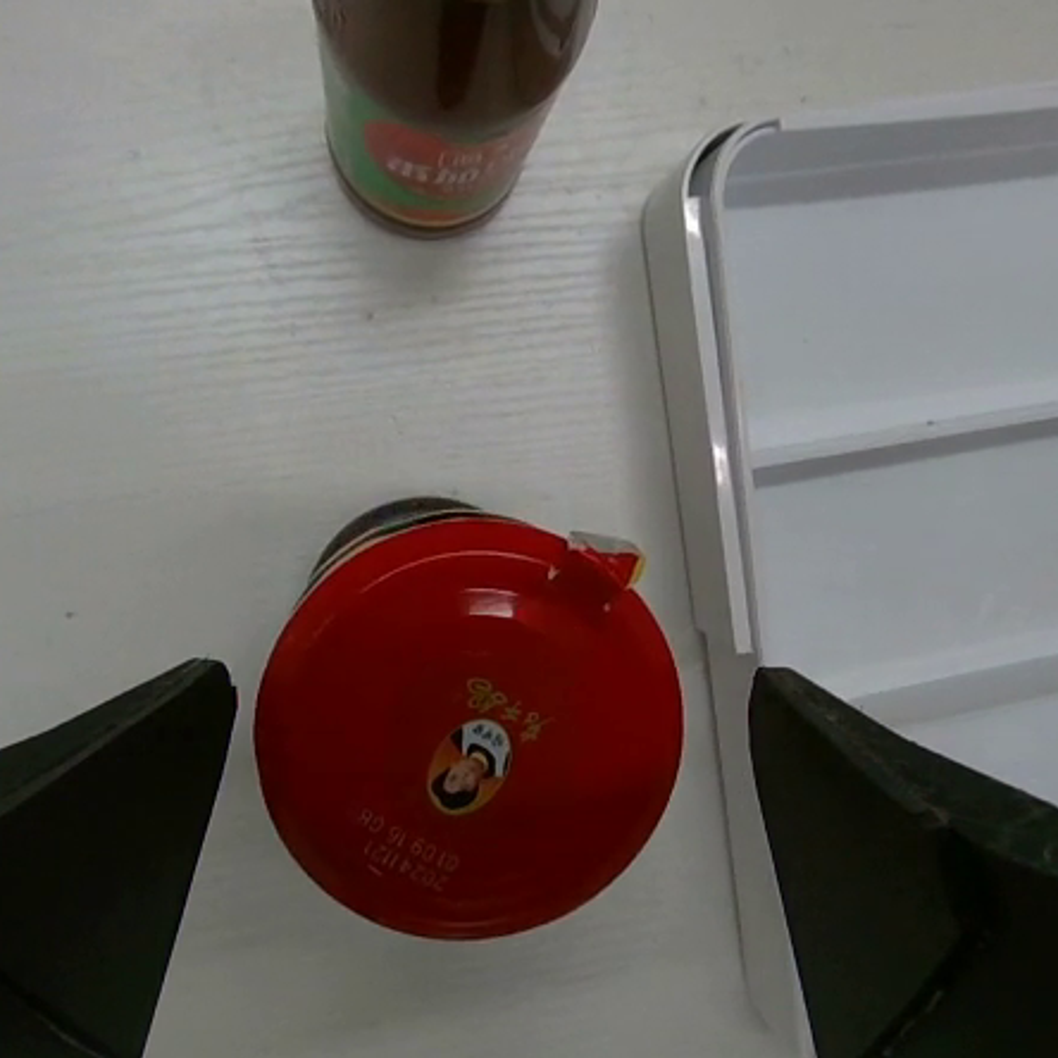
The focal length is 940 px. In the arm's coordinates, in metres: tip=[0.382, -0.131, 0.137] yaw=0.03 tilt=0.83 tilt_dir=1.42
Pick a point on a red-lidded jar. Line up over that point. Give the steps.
Red-lidded jar: pixel (470, 713)
Where the gripper would land: (484, 686)
Offset right in the image ≈ -0.004 m
Offset up in the image ≈ -0.002 m
Image right, in the arm's axes = (cos(yaw), sin(yaw)) = (cos(0.03), sin(0.03)) = (1.000, 0.030)
Image up, in the arm's axes = (-sin(yaw), cos(yaw)) = (-0.030, 1.000)
Move = offset right × image right + offset up × image up = -0.004 × (1.000, 0.030) + (-0.002) × (-0.030, 1.000) = (-0.004, -0.002) m
Target = tip + move = (0.382, -0.131) + (-0.004, -0.002) = (0.378, -0.133) m
Distance to move = √((-0.004)² + (-0.002)²) = 0.004 m
Already lined up (within 0.02 m)? 0.004 < 0.02, so yes
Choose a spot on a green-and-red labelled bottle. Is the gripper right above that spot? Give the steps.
Green-and-red labelled bottle: pixel (437, 84)
Where the gripper would land: (484, 686)
Offset right in the image ≈ -0.005 m
Offset up in the image ≈ 0.103 m
Image right, in the arm's axes = (cos(yaw), sin(yaw)) = (cos(0.03), sin(0.03)) = (1.000, 0.030)
Image up, in the arm's axes = (-sin(yaw), cos(yaw)) = (-0.030, 1.000)
Move = offset right × image right + offset up × image up = -0.005 × (1.000, 0.030) + 0.103 × (-0.030, 1.000) = (-0.008, 0.103) m
Target = tip + move = (0.382, -0.131) + (-0.008, 0.103) = (0.374, -0.028) m
Distance to move = √((-0.008)² + 0.103²) = 0.103 m
Lined up (within 0.02 m)? 0.103 ≥ 0.02, so no
